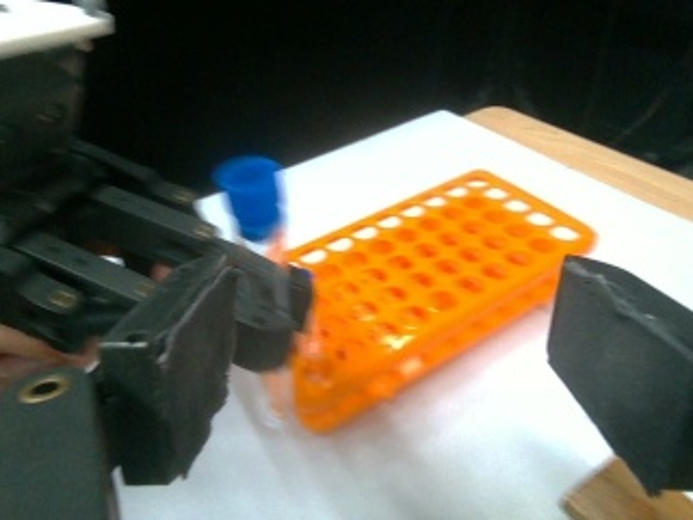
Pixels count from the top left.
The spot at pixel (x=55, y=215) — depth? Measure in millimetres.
162
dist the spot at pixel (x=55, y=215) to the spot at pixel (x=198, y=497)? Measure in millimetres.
183
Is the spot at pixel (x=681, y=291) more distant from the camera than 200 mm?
Yep
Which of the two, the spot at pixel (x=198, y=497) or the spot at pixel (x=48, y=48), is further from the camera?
spot at pixel (x=198, y=497)
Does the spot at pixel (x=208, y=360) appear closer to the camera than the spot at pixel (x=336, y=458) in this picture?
Yep
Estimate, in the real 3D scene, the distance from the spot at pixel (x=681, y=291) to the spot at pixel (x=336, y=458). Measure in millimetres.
277
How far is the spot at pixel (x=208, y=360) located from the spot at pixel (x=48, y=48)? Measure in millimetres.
147
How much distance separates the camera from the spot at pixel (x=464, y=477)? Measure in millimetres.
259
